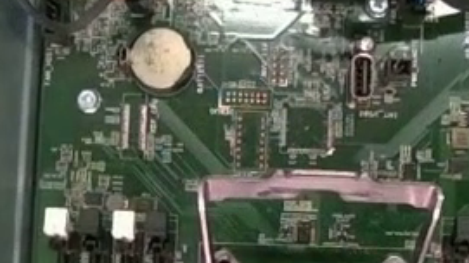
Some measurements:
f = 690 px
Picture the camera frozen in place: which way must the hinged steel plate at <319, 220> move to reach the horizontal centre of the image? left
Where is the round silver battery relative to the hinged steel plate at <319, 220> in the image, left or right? left
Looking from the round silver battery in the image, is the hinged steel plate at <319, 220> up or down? down
